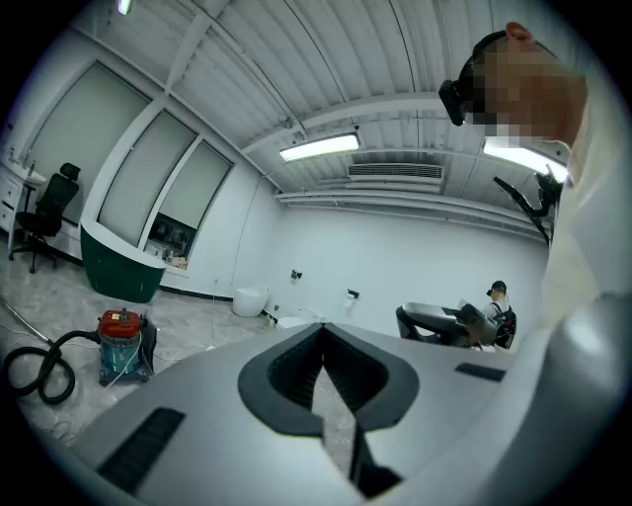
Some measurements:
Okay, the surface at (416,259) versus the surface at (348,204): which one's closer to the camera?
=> Closer: the surface at (416,259)
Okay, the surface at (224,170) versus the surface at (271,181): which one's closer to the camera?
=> Closer: the surface at (224,170)
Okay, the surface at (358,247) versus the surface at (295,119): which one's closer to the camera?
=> Closer: the surface at (295,119)
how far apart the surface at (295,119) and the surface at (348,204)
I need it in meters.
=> Looks like 1.70 metres.
